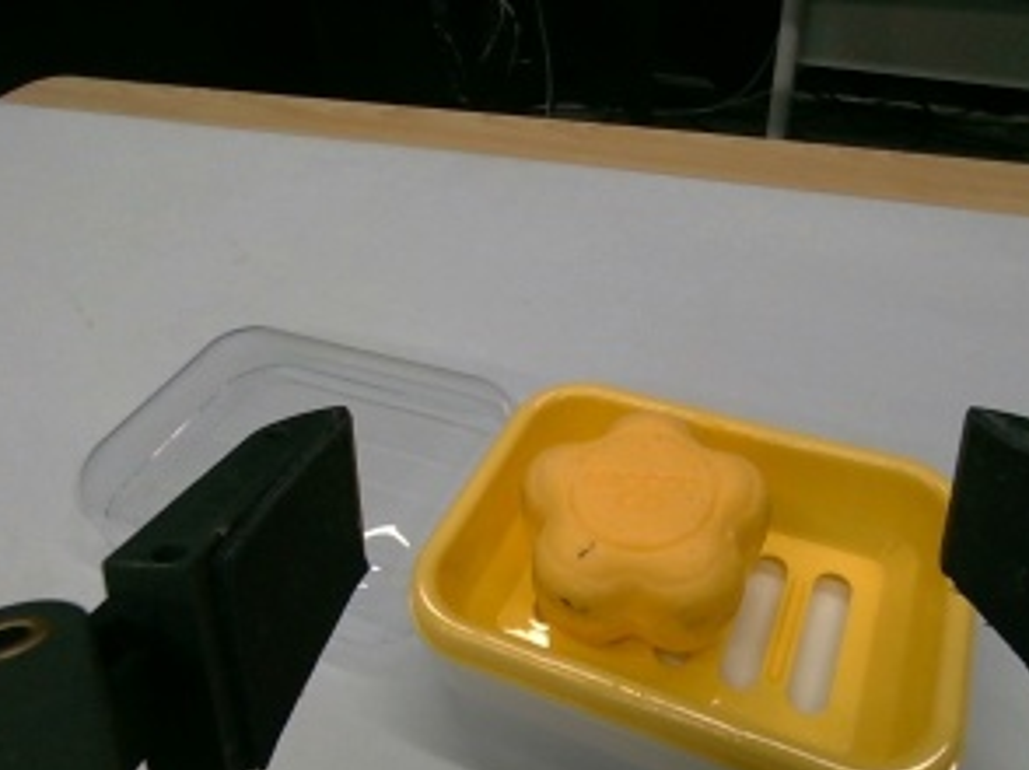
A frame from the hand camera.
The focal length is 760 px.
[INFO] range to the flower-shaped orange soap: 0.181 m
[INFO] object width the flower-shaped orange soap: 0.058 m
